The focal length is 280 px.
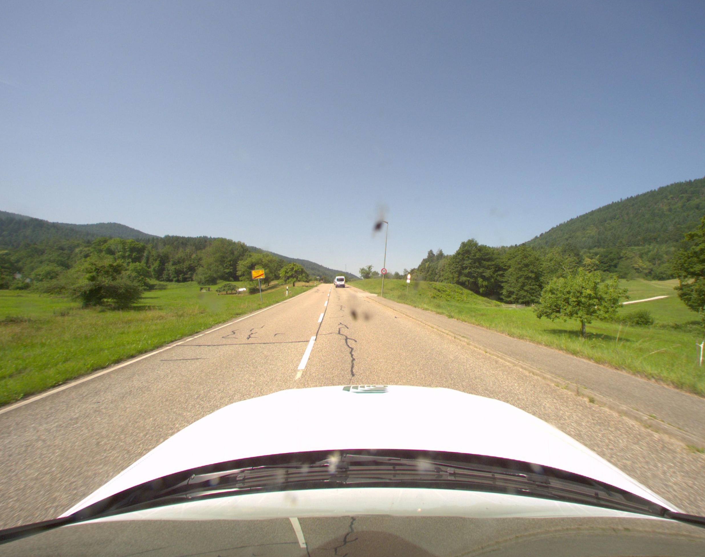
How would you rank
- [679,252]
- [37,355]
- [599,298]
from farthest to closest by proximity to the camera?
1. [679,252]
2. [599,298]
3. [37,355]

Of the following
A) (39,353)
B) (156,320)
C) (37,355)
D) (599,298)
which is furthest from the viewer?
(599,298)

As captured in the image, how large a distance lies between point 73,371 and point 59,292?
170 feet

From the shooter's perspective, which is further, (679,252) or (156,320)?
(679,252)

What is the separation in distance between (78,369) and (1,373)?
112 centimetres

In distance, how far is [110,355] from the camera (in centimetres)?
590

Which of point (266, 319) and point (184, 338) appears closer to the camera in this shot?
point (184, 338)

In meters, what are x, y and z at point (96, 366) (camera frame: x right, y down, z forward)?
(-4.78, 1.63, 5.37)

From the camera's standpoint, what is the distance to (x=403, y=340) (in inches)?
281

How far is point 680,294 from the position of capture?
32.2 metres

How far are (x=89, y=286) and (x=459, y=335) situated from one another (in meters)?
50.2

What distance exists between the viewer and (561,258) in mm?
54316

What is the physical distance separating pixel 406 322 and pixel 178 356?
7.16 metres

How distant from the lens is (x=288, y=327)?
9.76m

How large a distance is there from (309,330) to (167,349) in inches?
146

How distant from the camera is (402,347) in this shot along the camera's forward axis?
6.34 meters

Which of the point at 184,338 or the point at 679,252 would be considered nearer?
the point at 184,338

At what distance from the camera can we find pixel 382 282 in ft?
191

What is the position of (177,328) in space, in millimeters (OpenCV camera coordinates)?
(-5934, 1683, 9694)

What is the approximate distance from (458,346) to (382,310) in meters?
8.24

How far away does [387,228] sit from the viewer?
1117 inches

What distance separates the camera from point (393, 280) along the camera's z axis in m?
62.1

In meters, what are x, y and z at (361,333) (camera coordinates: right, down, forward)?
(0.28, 1.61, 8.23)
